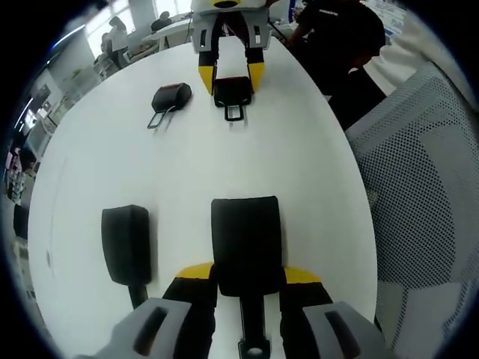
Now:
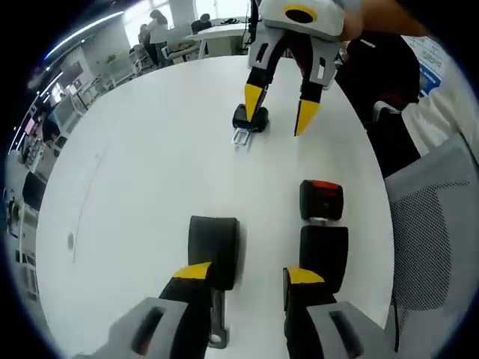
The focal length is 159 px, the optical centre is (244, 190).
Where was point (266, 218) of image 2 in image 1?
[175, 197]
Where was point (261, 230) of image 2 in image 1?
[170, 212]
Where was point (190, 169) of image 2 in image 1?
[114, 162]
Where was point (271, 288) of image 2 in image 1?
hidden
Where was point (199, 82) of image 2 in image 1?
[137, 78]
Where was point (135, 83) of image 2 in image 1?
[90, 94]
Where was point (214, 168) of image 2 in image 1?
[132, 156]
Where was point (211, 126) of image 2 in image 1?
[136, 115]
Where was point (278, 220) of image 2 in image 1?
[188, 197]
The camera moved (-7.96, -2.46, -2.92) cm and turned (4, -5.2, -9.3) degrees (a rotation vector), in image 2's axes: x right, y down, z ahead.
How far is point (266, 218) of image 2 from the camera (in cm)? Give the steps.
In image 1: (175, 197)
Lens distortion: too large to triangulate
Depth ≈ 17.6 cm
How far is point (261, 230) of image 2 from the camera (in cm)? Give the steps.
In image 1: (170, 212)
Lens distortion: too large to triangulate
Depth ≈ 17.1 cm
